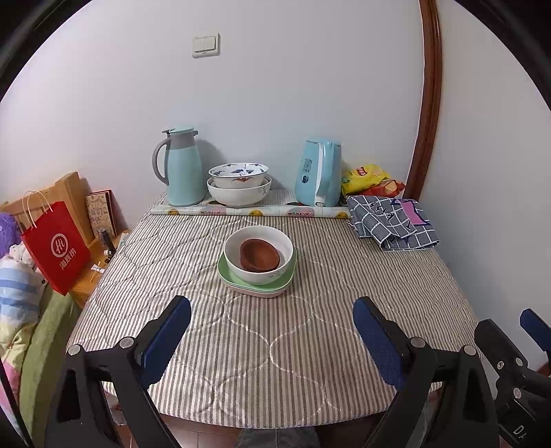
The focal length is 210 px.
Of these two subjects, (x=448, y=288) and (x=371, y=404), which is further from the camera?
(x=448, y=288)

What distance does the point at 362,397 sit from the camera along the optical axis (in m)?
0.23

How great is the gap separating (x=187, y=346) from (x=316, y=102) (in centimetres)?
73.2

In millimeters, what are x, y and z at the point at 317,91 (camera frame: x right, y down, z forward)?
(146, -478, 547)

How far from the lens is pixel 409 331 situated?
1.015ft

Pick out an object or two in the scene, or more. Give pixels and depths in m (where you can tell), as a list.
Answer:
- blue kettle (318, 172): 0.559 m
- white bowl (258, 272): 0.349 m
- teal thermos jug (181, 165): 0.552 m
- red paper bag (55, 248)
- folded checked cloth (393, 222): 0.536 m
- small brown bowl (259, 255): 0.382 m

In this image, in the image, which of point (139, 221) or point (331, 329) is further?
point (139, 221)

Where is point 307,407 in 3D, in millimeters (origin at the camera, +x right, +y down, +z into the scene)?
(49, 231, 222)

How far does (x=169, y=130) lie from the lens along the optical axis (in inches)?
19.71

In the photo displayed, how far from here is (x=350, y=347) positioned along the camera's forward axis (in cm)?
29.7

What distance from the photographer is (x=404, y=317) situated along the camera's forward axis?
1.095ft

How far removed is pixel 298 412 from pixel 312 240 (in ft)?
1.27

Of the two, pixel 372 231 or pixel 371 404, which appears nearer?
pixel 371 404

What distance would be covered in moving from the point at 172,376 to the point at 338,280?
1.164 ft

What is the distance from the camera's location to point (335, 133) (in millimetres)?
634

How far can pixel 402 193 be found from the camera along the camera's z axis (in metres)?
0.78

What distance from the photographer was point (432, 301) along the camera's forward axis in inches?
14.14

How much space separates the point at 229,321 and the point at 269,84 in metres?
0.66
